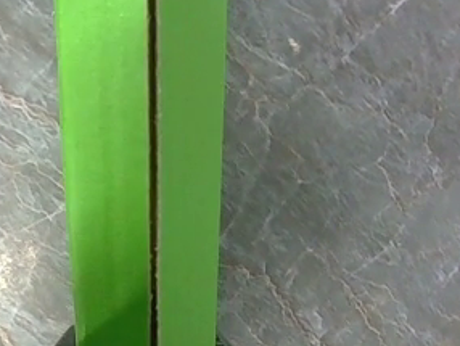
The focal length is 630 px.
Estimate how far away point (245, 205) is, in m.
0.181
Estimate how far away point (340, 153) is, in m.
0.178
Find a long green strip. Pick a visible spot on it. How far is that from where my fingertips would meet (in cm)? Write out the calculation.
Where the fingertips would meet: pixel (143, 340), depth ≈ 14.9 cm
Long green strip: pixel (140, 24), depth ≈ 8.1 cm
Forward = object depth - fingertip depth = 8.1 - 14.9 = -6.8 cm
Right of the fingertips ≈ 0.1 cm
Down from the fingertips ≈ -4.9 cm
Total distance = √(forward² + right² + down²) = √((-6.8)² + 0.1² + (-4.9)²) = 8.4 cm
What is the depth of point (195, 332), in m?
0.103
